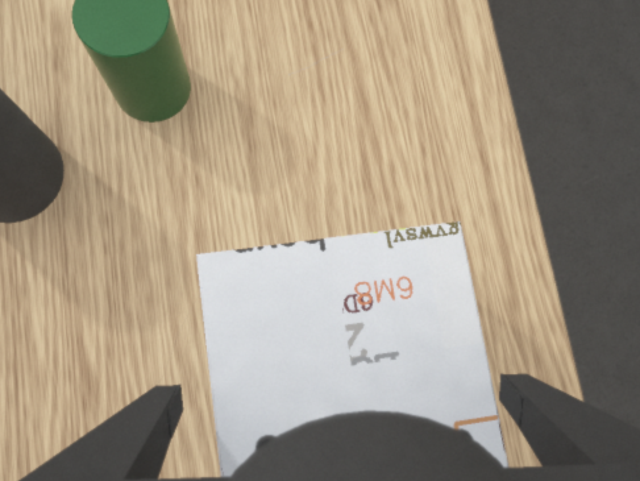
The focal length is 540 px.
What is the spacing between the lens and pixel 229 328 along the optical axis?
158mm

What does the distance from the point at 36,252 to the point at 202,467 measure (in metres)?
0.110

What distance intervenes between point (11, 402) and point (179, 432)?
67 millimetres

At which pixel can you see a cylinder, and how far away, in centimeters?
(133, 44), 18.6 centimeters

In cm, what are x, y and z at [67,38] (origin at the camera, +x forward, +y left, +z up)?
(23.9, 11.2, 8.9)

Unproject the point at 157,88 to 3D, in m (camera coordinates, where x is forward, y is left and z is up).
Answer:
(0.210, 0.064, 0.059)

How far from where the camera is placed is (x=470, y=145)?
0.804 feet

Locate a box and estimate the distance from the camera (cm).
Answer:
(345, 335), 16.0 cm

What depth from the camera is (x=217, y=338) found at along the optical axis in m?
0.157

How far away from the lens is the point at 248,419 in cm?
15.2

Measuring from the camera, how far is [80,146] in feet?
0.750

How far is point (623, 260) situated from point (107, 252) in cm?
93.1

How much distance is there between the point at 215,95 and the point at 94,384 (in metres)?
0.132

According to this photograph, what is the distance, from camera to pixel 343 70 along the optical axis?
0.248m

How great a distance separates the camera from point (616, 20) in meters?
1.034

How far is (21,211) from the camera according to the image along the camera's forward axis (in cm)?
21.0
